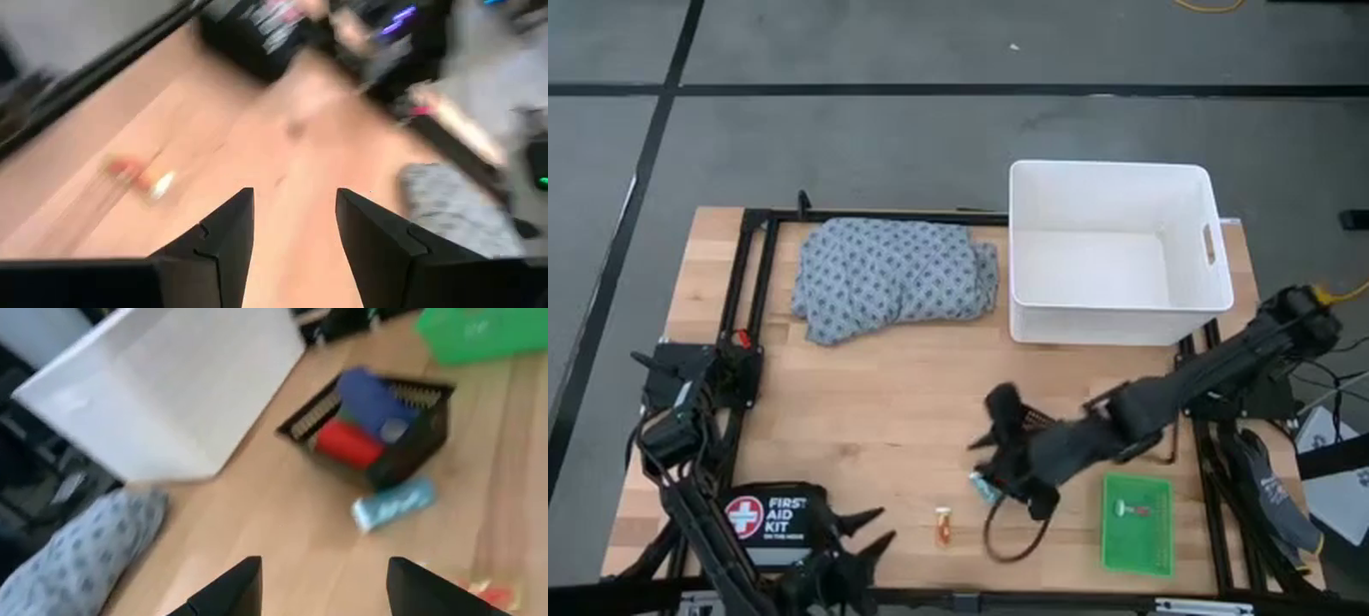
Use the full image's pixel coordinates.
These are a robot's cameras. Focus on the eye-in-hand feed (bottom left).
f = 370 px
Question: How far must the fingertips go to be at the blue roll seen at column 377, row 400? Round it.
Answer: It's 26 cm.

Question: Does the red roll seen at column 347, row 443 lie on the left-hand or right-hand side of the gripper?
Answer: Should be right.

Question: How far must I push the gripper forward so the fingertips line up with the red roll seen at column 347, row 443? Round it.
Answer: I'd say 25 cm.

